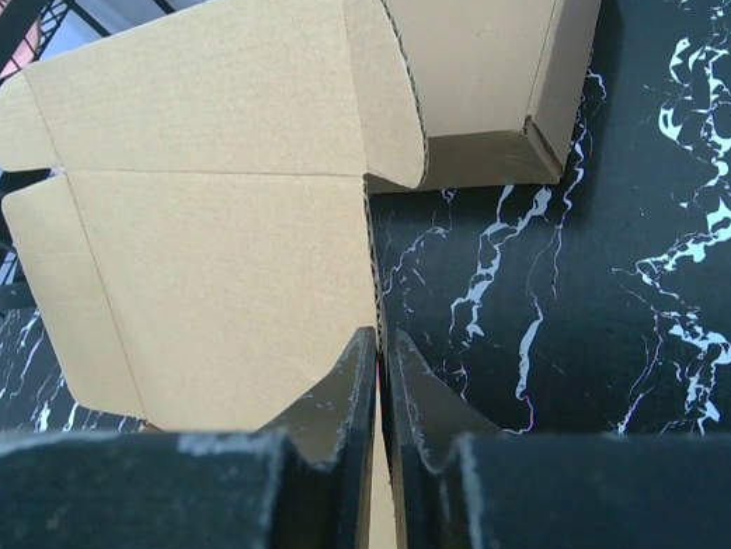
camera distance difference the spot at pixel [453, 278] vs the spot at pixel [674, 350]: 95 millimeters.
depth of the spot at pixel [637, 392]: 278 millimeters.
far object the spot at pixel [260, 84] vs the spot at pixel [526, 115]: The spot at pixel [526, 115].
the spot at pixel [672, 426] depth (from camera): 263 millimeters.
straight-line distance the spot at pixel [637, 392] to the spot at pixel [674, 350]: 29 millimeters.
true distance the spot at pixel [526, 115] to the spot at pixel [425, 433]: 273 millimeters.
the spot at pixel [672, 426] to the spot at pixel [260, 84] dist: 245 millimeters.
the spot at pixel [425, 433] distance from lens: 79 millimeters.
